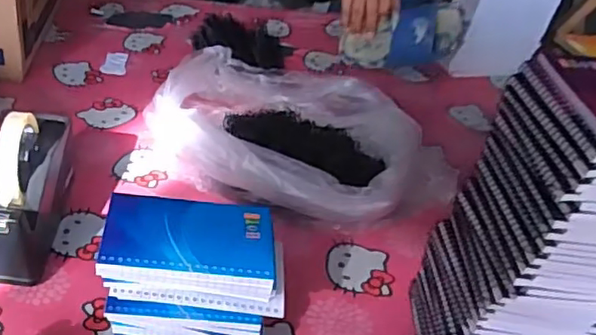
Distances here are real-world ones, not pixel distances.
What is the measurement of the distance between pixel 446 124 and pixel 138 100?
492 millimetres

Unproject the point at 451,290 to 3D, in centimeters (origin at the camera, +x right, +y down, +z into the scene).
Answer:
(13.5, 11.5, 59.1)

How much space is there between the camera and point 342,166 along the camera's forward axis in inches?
29.73

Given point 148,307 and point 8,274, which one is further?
point 8,274

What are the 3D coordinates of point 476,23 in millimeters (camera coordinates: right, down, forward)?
(282, -234, 1147)

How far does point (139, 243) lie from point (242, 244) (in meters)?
0.079

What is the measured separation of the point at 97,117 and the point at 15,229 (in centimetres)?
35.4

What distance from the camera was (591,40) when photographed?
4.183 feet

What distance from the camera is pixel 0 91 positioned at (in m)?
0.886

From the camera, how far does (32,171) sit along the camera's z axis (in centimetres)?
61.3

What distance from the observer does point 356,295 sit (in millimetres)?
681

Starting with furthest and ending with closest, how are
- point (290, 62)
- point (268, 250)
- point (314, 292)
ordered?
point (290, 62), point (314, 292), point (268, 250)

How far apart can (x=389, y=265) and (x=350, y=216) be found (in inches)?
3.26

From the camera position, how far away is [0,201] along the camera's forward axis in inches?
22.66

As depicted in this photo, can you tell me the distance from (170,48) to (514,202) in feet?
2.414

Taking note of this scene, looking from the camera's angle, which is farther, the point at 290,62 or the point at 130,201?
the point at 290,62

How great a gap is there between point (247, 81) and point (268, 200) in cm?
23.3

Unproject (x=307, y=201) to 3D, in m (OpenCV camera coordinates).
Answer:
(0.007, 0.039, 0.702)

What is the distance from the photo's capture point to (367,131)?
85.0cm

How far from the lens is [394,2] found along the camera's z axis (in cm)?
100.0

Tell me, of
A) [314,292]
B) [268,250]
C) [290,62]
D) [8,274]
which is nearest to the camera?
[268,250]

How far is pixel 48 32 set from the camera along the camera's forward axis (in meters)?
1.081
